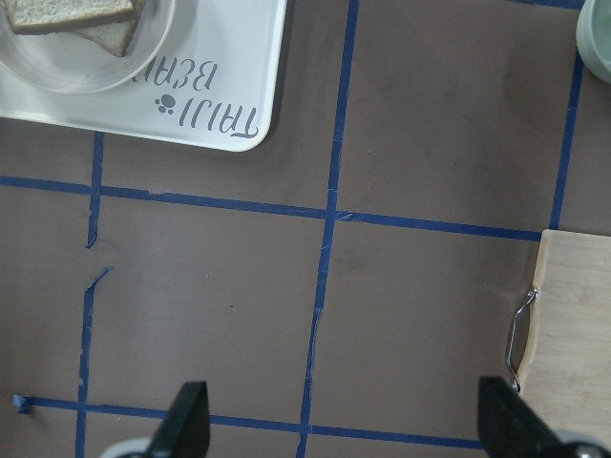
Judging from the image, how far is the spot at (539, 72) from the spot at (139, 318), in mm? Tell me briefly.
488 mm
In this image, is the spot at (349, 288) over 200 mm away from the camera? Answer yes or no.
Yes.
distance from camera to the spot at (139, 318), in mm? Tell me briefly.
Its depth is about 472 mm.
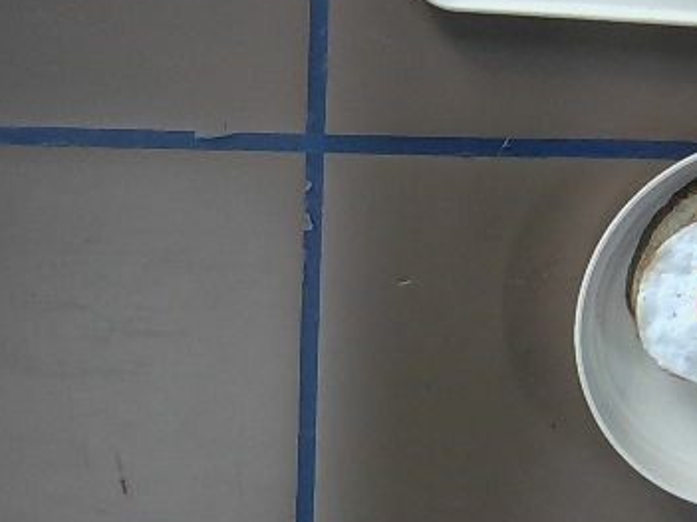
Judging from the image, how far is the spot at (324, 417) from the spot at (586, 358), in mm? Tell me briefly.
145 mm
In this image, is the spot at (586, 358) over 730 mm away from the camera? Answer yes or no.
No.
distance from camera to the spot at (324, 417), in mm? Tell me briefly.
Its depth is about 510 mm.
